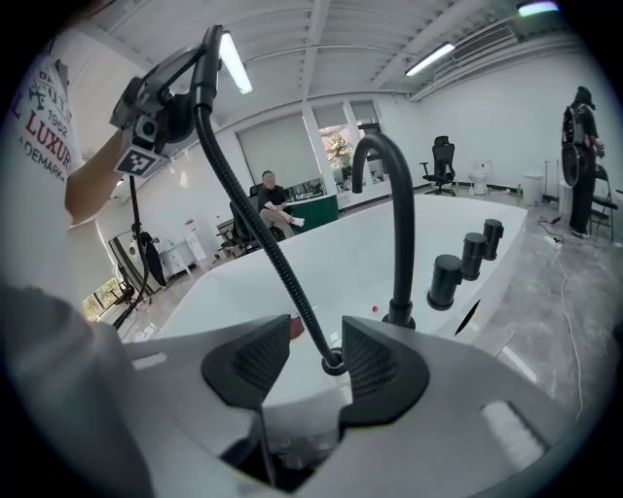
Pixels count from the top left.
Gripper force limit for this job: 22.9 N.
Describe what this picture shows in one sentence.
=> A fisheye view over a gripper's jaws shows a white bathtub with black fittings in a bright room, with a few people around.
Range to the black arched tap at <395, 204>? Reply in plain English.
=> That's 0.15 metres.
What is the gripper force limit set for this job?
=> 22.9 N
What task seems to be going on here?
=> Grippers seem to be handling the black shower hose at a bathtub.
Report the depth value at the point at <315, 243>. Reply in plain English.
=> Looks like 0.79 metres.
does the camera sit more than 2 metres from the point at <252, 128>
Yes or no?
=> yes
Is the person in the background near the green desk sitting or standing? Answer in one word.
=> Sitting
distance from camera to the point at <401, 270>? Reply in plain English.
=> It's roughly 0.16 metres from the lens.
